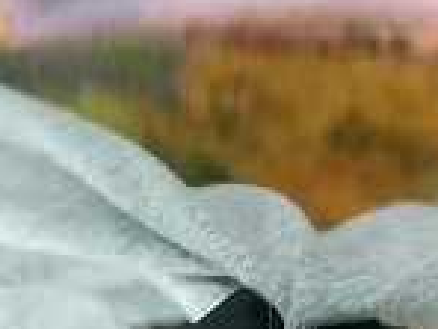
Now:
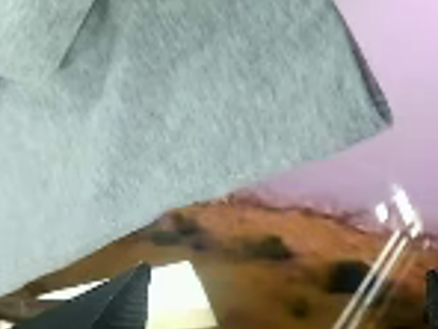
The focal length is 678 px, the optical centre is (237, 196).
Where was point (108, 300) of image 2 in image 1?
on the gripper
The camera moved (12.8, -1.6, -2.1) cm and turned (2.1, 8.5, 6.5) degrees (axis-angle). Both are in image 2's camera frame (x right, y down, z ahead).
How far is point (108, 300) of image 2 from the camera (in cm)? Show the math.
Same point in image 1: it moves with the camera, so can't triangulate
Depth ≈ 15.1 cm
